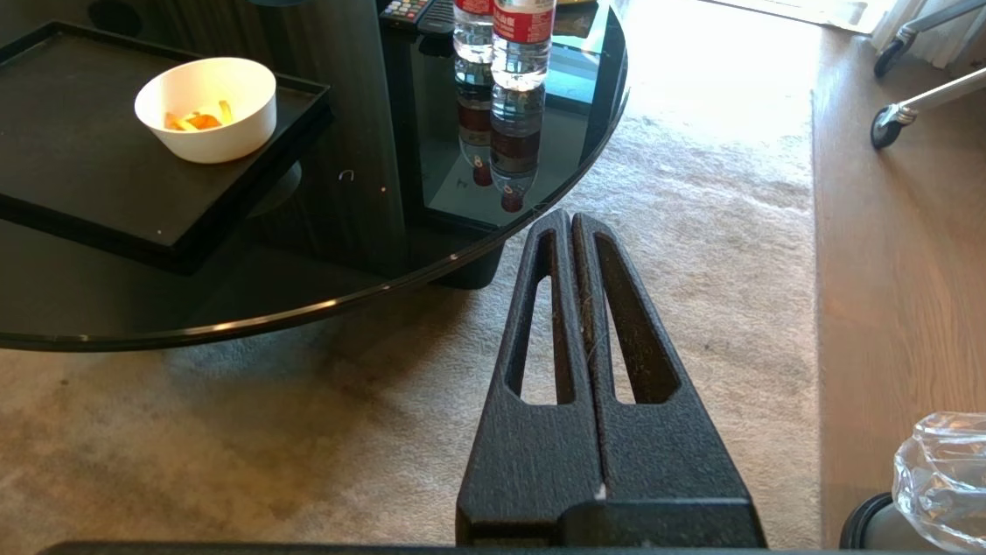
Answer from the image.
1. is the bowl located at (227, 79) thinner than 26cm across
Yes
2. depth check: the bowl located at (227, 79) vs the rug, which is farther
The rug is the farther one.
